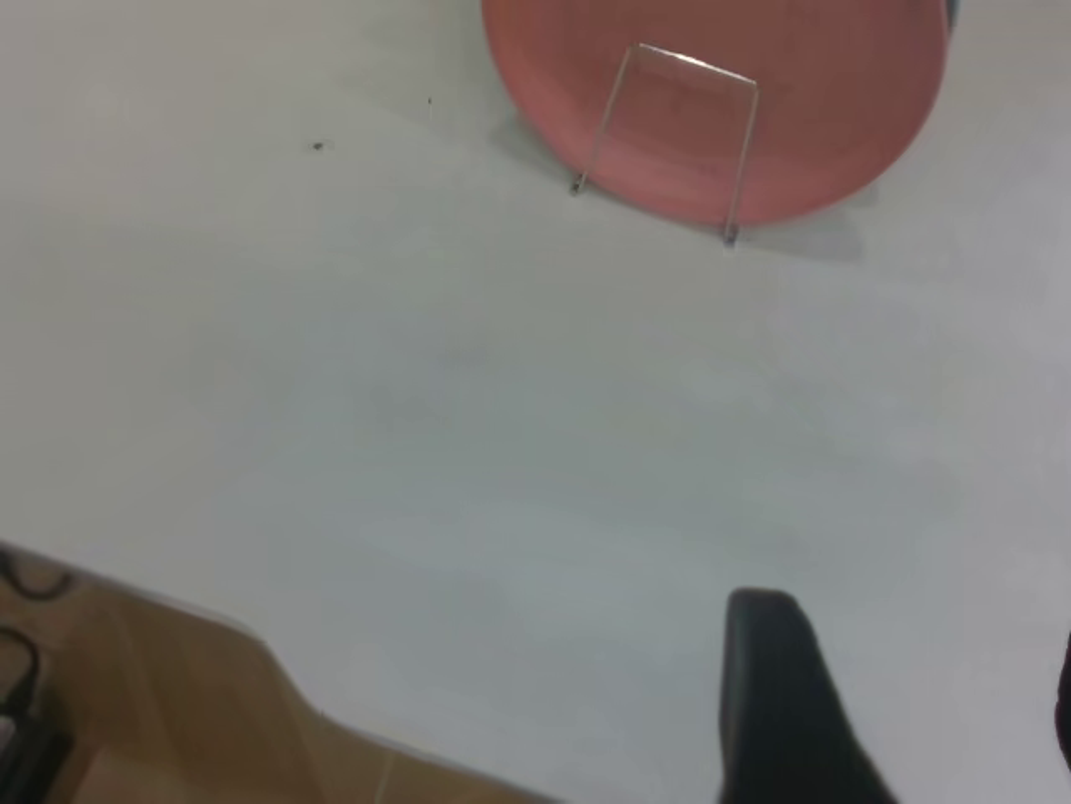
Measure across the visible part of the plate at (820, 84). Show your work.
True size ≈ 18.9 cm
Edges: (527, 122), (924, 122)
Apparent size = 924 − 527 = 397 px
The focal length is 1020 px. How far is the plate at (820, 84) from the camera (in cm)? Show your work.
Depth = focal length × true size ÷ apparent size = 1020 × 18.9 ÷ 397 = 48.6 cm
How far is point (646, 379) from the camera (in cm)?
48.7
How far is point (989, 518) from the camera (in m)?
0.47
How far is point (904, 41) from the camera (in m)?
0.45
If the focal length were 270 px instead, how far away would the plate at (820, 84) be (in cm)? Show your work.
Depth = focal length × true size ÷ apparent size = 270 × 18.9 ÷ 397 = 12.9 cm
